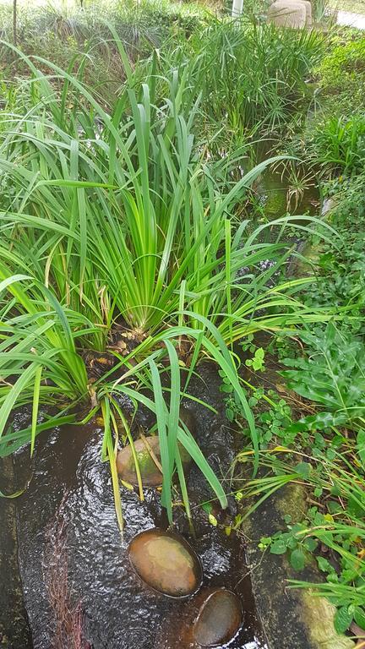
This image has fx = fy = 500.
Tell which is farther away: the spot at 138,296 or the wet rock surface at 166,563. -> The spot at 138,296
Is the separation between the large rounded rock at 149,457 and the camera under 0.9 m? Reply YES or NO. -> NO
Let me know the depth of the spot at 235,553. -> 1.35 m
